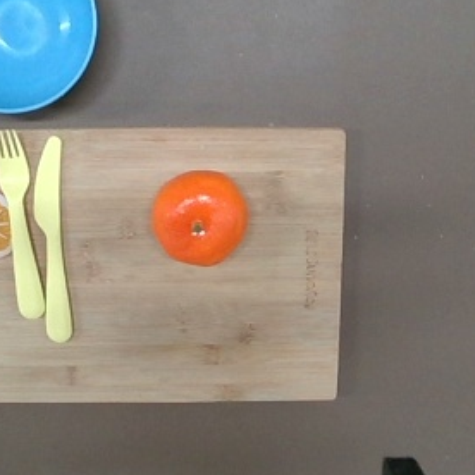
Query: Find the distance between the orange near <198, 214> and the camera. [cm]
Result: about 49.2 cm
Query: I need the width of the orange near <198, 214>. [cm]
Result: about 7.0 cm
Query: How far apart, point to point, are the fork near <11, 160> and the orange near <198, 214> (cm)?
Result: about 16.3 cm
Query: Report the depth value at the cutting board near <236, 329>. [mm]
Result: about 570 mm
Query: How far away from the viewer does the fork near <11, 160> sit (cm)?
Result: about 53.3 cm
